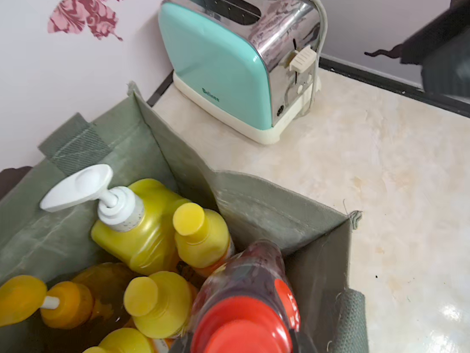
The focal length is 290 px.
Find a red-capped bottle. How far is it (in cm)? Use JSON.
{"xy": [244, 312], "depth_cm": 8.4}
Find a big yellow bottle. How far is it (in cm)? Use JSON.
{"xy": [133, 230], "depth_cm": 26.1}
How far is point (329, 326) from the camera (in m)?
0.183
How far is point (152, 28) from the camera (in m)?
0.620
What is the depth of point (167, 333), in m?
0.246
